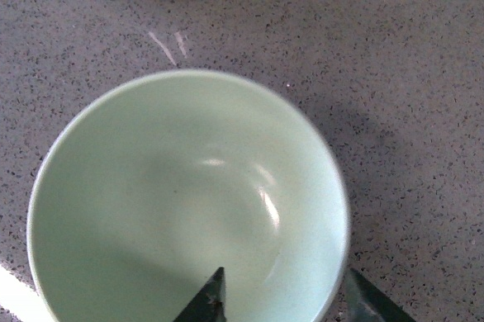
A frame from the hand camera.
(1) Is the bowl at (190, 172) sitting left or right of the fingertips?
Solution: Easy: left.
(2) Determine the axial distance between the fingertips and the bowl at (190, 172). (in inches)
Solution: Around 4.2 in forward.
